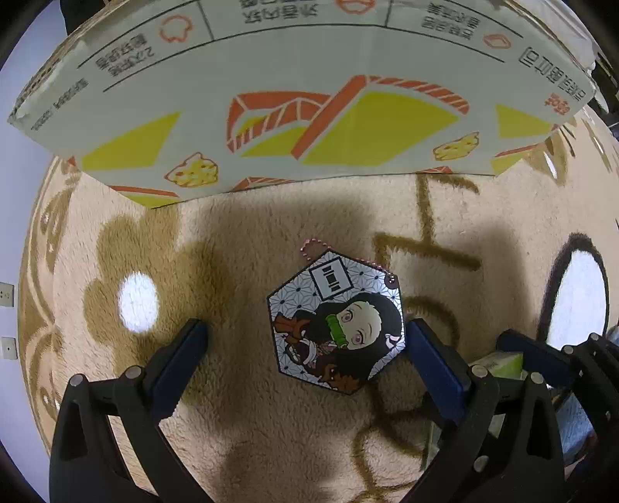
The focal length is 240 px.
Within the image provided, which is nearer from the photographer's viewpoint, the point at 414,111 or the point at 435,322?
the point at 414,111

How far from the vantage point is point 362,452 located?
9.3 cm

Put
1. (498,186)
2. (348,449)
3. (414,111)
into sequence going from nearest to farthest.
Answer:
(414,111), (348,449), (498,186)

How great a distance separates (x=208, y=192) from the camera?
11.9 cm

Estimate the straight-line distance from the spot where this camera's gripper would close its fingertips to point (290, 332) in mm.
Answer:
27

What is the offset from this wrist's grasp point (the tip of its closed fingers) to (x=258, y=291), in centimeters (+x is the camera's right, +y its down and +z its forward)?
(-2.3, -1.6, -1.8)

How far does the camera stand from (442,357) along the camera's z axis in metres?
0.074

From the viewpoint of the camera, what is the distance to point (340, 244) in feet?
0.385

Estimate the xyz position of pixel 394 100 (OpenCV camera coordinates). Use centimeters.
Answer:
(3.0, -5.1, 6.5)

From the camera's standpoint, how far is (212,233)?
119 millimetres

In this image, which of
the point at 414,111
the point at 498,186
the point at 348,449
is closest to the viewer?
the point at 414,111

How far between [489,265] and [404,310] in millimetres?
65

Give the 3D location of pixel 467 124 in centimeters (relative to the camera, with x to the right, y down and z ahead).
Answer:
(6.9, -5.5, 7.3)

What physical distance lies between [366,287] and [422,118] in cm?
7.8

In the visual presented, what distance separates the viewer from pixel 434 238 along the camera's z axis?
117 mm

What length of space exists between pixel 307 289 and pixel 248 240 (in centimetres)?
3.9

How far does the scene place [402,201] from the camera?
4.79 inches

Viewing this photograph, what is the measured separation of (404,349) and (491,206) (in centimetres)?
10.7

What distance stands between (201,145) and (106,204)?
0.114 metres

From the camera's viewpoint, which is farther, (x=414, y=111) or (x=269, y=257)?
(x=269, y=257)

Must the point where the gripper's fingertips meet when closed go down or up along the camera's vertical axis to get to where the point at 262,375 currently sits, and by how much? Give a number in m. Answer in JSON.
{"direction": "down", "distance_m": 0.024}

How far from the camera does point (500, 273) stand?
0.111 m

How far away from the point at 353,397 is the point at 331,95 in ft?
0.418

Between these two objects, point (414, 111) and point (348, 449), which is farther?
point (348, 449)

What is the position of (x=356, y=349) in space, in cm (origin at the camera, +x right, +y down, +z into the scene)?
(2.3, 4.5, 10.3)

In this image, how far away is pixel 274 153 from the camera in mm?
94

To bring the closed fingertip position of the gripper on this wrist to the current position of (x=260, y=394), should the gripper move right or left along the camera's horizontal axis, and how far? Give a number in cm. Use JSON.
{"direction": "left", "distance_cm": 2.2}
